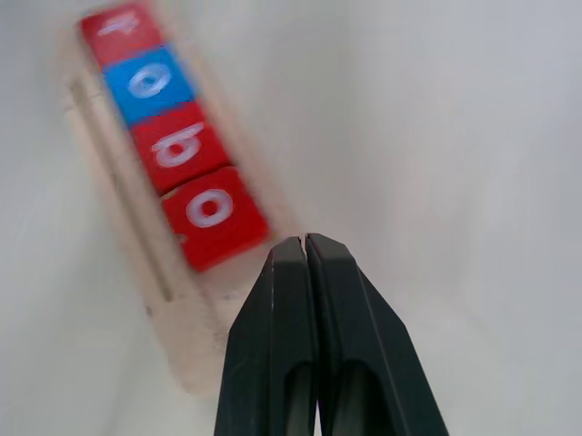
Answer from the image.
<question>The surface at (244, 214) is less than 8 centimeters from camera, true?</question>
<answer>no</answer>
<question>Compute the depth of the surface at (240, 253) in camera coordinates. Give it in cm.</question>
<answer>12.1</answer>
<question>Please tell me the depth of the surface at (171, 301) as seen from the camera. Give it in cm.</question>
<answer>11.6</answer>
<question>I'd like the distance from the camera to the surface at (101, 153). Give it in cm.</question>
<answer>14.2</answer>
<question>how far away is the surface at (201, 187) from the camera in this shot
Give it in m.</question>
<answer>0.127</answer>
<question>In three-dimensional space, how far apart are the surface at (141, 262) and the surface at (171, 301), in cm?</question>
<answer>1.8</answer>
